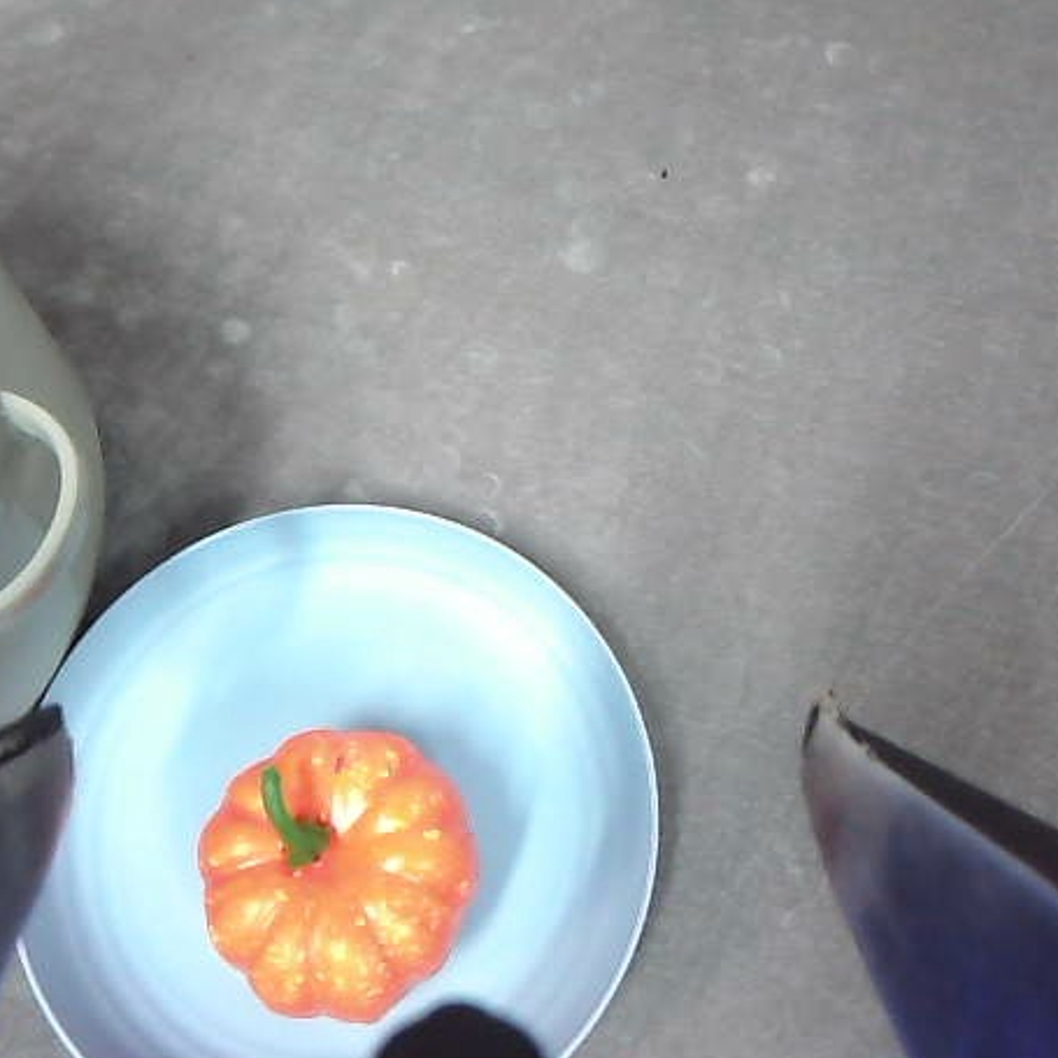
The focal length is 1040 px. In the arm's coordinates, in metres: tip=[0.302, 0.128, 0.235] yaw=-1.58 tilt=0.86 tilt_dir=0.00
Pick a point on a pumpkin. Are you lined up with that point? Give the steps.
Pumpkin: pixel (338, 873)
Where the gripper would land, going straight down: (433, 920)
Error right in the picture ~ -0.026 m
Error up in the picture ~ 0.012 m
Picture right, in the arm's axes = (cos(yaw), sin(yaw)) = (cos(-1.58), sin(-1.58)) = (-0.009, -1.000)
Picture up, in the arm's axes = (-sin(yaw), cos(yaw)) = (1.000, -0.009)
Move = error right * picture right + error up * picture up = -0.026 * (-0.009, -1.000) + 0.012 * (1.000, -0.009) = (0.012, 0.026) m
New position = tip + move = (0.302, 0.128) + (0.012, 0.026) = (0.314, 0.154) m
Length of the move = sqrt(0.012**2 + 0.026**2) = 0.029 m
Lined up (within 0.02 m)? 0.029 >= 0.02, so no
